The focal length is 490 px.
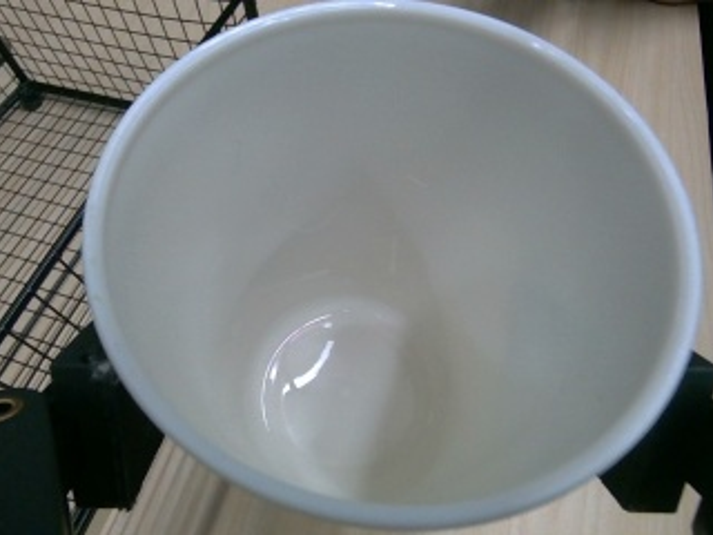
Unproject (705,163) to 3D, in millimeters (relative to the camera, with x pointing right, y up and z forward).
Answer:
(200, 60, 296)

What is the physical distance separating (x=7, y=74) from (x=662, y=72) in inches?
18.50

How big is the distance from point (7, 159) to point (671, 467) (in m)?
0.37

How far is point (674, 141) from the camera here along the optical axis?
30.5 cm

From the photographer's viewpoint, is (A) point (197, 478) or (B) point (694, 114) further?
(B) point (694, 114)

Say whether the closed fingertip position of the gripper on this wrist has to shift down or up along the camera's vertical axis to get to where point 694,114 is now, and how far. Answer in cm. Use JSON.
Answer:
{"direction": "up", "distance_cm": 10.2}

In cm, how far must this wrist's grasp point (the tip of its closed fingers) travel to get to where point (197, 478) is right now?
14.2

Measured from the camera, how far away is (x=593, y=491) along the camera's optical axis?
0.678ft

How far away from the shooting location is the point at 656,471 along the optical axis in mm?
77

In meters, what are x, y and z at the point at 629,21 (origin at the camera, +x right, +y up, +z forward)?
(0.194, 0.176, 0.363)

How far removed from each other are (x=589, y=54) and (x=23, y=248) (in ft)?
1.27

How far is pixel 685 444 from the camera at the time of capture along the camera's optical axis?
75 mm

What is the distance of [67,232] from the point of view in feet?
0.48

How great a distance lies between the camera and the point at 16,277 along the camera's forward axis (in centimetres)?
25.5

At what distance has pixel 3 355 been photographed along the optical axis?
0.23 meters

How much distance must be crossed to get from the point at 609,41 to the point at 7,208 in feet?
1.36

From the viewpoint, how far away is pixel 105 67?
0.35 meters

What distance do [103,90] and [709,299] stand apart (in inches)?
15.59

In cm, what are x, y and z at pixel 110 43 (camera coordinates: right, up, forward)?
(-19.4, 17.7, 36.4)

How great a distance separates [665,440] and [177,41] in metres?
0.40

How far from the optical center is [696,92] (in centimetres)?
32.6
